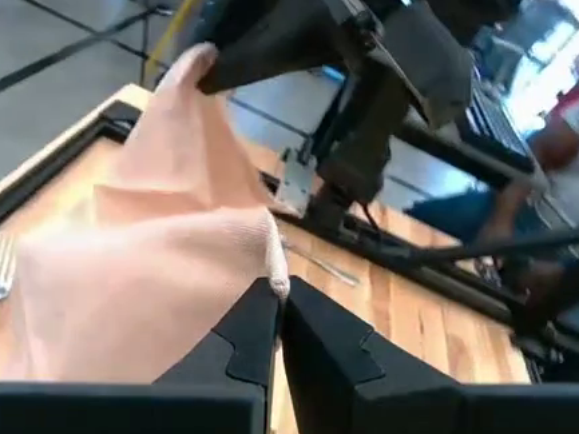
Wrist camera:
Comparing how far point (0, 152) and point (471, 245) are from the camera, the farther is point (0, 152).
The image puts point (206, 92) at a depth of 21.9cm.
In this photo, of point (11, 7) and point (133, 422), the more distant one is point (11, 7).
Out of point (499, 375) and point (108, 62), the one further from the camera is point (108, 62).
